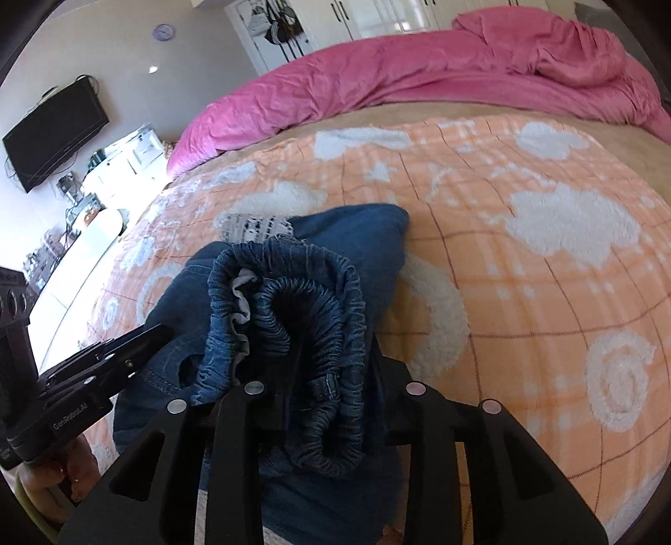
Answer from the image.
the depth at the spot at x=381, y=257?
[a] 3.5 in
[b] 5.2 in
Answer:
b
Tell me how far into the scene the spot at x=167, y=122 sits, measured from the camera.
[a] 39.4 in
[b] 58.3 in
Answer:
b
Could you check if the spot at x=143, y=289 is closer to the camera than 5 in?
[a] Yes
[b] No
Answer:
b
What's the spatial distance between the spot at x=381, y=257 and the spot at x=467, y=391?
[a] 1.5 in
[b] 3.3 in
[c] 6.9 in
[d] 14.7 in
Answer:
b
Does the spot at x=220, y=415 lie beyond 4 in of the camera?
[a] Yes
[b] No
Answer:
b
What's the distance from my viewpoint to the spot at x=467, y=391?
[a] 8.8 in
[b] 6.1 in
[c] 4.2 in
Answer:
c
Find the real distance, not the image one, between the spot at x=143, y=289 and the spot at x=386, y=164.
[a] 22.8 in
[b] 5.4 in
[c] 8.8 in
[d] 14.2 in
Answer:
d
